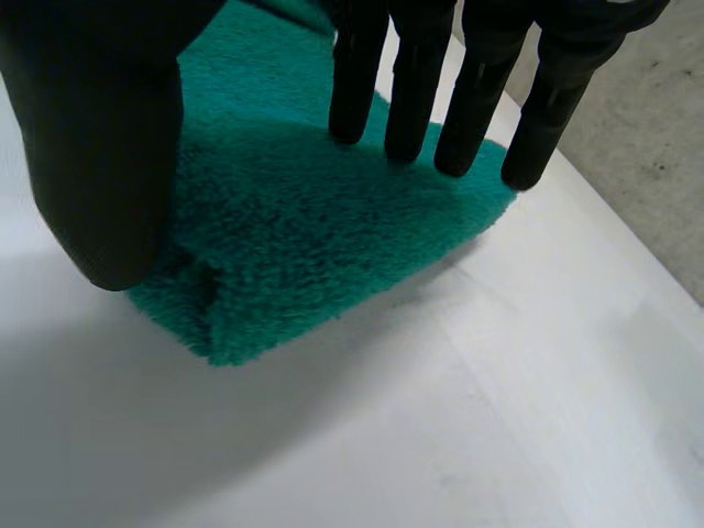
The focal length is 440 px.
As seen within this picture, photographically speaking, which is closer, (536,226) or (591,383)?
(591,383)

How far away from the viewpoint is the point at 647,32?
22.22 inches

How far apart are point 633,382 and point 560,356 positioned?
0.253ft

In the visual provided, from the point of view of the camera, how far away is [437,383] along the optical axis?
0.174 m

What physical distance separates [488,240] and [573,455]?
134 mm

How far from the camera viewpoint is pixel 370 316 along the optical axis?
17.7cm

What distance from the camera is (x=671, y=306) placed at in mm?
462

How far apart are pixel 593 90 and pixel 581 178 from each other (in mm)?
126

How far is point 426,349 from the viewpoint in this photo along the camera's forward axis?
0.182 m

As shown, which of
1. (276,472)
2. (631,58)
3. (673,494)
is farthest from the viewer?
(631,58)

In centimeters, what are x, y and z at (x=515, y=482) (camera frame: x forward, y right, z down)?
(16.5, 6.4, 8.5)

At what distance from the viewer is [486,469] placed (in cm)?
16.1

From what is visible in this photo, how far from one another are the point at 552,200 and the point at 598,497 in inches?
12.21

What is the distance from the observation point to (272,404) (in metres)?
0.131

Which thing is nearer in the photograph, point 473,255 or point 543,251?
point 473,255

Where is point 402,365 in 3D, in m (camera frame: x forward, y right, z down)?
(0.169, 0.021, 0.041)

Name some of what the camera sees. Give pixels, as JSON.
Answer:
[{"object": "towel", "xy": [285, 219]}]

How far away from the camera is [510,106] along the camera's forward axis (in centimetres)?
63.5
